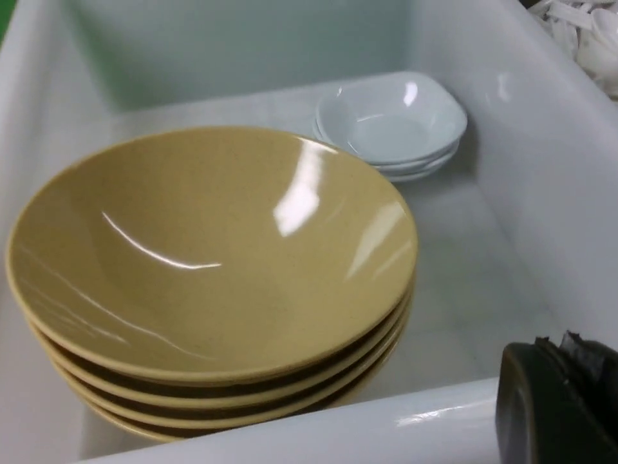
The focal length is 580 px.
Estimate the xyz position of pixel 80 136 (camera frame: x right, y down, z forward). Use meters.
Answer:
(-0.205, -0.085, 0.533)

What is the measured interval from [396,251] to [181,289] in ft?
0.503

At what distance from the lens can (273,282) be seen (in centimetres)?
40.8

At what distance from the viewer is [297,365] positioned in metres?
0.262

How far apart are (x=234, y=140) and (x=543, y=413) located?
1.149ft

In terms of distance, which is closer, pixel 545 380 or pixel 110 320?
pixel 545 380

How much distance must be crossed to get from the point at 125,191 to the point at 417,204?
0.251 m

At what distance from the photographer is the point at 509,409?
108mm

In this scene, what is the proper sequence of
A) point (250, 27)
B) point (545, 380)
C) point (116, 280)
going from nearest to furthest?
point (545, 380)
point (116, 280)
point (250, 27)

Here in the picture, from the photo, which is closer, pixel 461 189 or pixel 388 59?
pixel 461 189

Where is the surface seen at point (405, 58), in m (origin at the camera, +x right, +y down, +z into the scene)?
(0.110, -0.199, 0.665)

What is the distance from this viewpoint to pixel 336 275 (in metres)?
0.382

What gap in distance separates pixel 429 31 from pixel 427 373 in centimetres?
37.5

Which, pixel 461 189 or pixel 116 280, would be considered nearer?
pixel 116 280

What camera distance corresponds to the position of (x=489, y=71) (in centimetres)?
48.3

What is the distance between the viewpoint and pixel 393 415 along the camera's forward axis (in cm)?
22.6

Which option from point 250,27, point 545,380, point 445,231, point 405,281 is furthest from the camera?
point 250,27

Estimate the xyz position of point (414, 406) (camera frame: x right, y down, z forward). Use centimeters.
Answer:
(4.2, 6.9, 22.7)

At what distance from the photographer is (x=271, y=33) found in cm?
62.3

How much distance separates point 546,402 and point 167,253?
343 mm

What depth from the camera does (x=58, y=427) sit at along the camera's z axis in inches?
14.03

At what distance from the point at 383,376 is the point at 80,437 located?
8.01 inches

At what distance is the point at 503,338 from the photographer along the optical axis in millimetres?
417
